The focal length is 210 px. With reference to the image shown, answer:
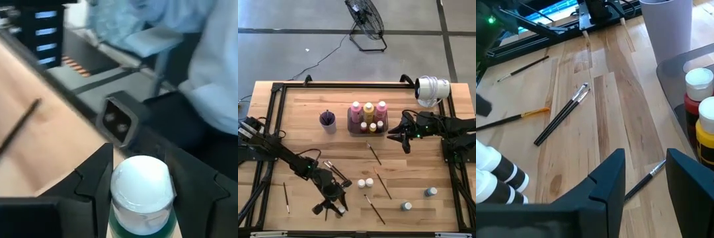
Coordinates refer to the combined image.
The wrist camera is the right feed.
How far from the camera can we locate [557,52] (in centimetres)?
58.4

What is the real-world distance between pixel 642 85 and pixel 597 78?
0.336 feet

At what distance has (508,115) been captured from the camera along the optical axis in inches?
18.17

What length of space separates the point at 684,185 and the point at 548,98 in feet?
1.325

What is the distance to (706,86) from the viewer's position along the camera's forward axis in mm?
188

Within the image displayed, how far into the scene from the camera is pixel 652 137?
11.57 inches

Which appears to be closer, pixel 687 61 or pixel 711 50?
pixel 711 50

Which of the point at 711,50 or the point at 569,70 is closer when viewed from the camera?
the point at 711,50

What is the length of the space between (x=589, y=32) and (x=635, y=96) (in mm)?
315

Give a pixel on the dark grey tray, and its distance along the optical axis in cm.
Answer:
(677, 66), 26.9 cm

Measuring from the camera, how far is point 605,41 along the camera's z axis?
21.07 inches

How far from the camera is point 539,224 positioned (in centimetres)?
3.7

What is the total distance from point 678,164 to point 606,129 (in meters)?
0.258

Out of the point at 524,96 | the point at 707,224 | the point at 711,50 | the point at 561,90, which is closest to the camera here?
the point at 707,224

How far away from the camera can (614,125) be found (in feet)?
1.106

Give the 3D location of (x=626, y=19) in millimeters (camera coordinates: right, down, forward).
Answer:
(86, -270, 574)

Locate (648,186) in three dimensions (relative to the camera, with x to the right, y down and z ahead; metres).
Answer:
(0.064, 0.081, 0.250)

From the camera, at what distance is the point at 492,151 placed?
11.01 inches
